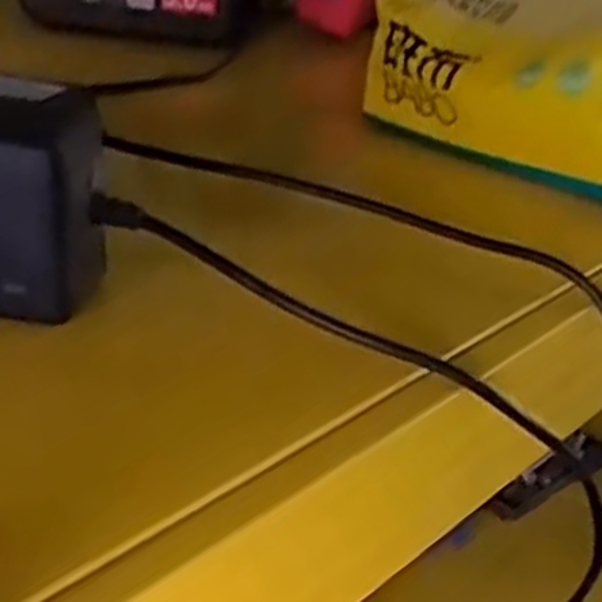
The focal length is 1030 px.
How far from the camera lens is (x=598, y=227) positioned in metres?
0.36

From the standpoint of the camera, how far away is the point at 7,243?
0.24 meters

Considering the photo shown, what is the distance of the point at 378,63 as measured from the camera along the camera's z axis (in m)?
0.41

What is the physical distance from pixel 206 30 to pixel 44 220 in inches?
12.73

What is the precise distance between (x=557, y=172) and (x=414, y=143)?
0.229ft

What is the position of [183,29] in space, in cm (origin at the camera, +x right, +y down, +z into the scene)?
(-6.1, -14.1, 54.4)

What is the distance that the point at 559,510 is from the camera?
1.03 m

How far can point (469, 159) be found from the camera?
1.297ft

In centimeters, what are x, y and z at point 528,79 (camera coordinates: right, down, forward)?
(8.0, -7.7, 36.1)

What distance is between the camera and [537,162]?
14.59 inches

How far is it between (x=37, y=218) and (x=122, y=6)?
13.06 inches

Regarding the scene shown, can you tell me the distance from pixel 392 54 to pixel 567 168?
84 mm

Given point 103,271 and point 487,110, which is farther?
point 487,110

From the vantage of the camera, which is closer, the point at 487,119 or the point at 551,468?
the point at 487,119

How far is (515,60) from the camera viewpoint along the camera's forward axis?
371mm

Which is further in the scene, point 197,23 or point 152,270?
point 197,23

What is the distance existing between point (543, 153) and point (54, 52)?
0.32m

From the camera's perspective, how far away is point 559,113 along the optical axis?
35.1cm

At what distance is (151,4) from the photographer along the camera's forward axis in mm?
536

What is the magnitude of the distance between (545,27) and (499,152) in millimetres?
47

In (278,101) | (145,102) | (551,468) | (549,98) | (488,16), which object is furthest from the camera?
(551,468)

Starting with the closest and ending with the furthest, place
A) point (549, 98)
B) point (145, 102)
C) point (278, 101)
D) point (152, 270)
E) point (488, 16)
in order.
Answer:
point (152, 270) < point (549, 98) < point (488, 16) < point (145, 102) < point (278, 101)

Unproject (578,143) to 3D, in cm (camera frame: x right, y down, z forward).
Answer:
(9.5, -5.4, 35.4)
